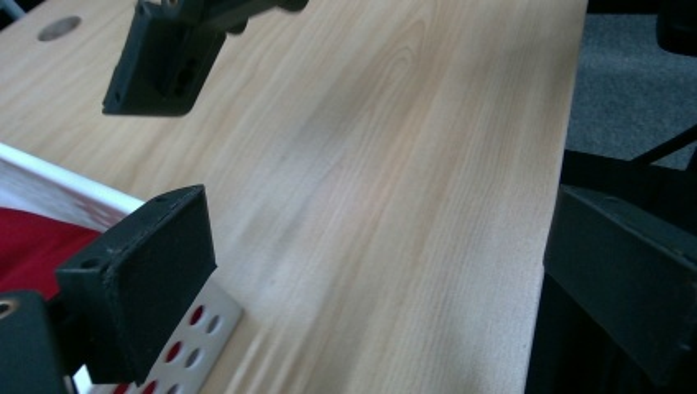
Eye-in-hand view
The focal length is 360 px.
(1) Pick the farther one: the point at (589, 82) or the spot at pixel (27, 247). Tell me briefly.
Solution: The point at (589, 82) lies farther out.
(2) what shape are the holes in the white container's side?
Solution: The holes are round, looking oval from this angle.
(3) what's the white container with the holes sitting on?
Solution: It's sitting on the wood-grain tabletop.
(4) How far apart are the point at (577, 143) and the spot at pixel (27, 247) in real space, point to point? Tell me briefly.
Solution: The distance is about 42.0 inches.
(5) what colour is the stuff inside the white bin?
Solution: It's red.
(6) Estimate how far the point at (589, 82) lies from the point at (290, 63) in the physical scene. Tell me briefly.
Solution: That's roughly 42.0 inches.
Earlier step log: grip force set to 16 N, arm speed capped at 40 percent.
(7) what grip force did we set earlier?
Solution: The grip force was set to 16 N.
